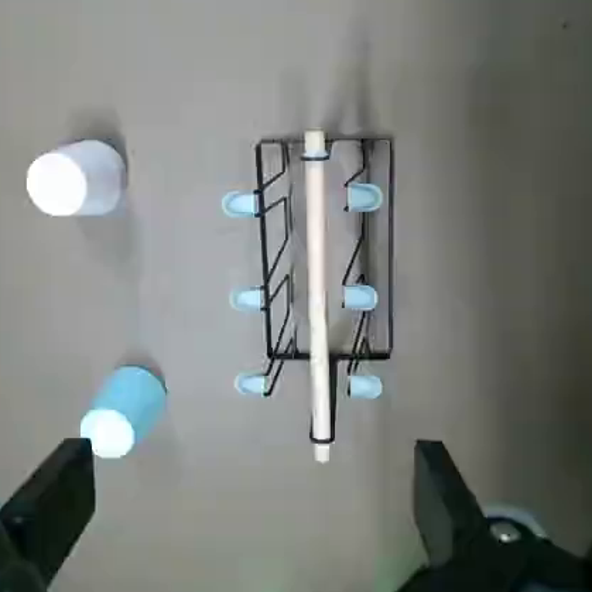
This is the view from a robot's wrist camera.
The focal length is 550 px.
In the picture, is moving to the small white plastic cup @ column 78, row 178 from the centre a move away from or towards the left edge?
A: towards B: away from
A
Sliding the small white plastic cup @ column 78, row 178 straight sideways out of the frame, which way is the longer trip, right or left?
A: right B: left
A
